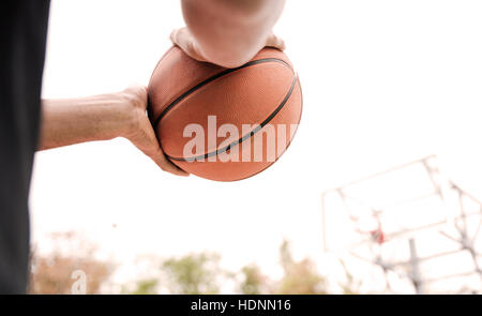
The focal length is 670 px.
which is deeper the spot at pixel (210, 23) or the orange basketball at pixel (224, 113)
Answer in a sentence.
Depth comparison of the spot at pixel (210, 23) and the orange basketball at pixel (224, 113): the farther is the orange basketball at pixel (224, 113).

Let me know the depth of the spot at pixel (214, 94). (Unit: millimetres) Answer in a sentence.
Along the camera's viewing axis, the spot at pixel (214, 94) is 1028 millimeters out.

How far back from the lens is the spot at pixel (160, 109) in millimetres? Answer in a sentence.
The spot at pixel (160, 109) lies at roughly 1061 millimeters from the camera.

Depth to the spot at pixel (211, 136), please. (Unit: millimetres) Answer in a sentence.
The range from the camera to the spot at pixel (211, 136) is 1041 millimeters.

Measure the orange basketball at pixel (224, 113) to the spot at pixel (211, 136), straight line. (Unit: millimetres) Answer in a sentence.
The real-world distance between the orange basketball at pixel (224, 113) and the spot at pixel (211, 136) is approximately 43 millimeters.

